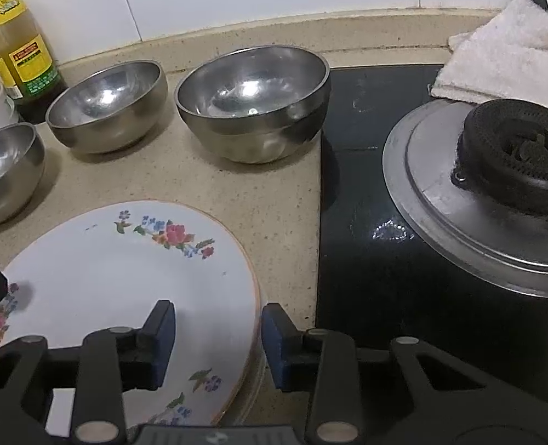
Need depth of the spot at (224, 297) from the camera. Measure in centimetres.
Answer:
In camera coordinates, the spot at (224, 297) has a depth of 18.1 centimetres.
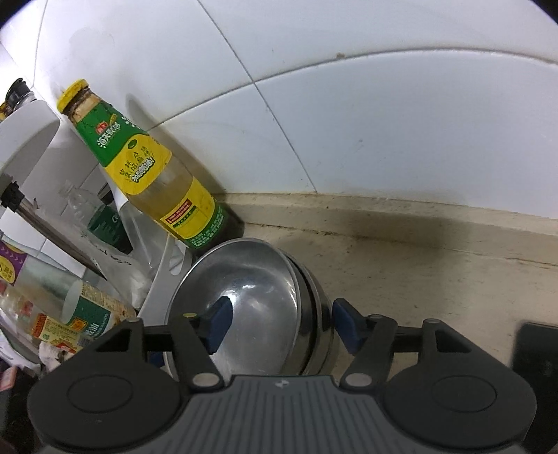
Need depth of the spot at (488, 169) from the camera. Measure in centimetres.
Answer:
In camera coordinates, the spot at (488, 169) has a depth of 13.2 centimetres.
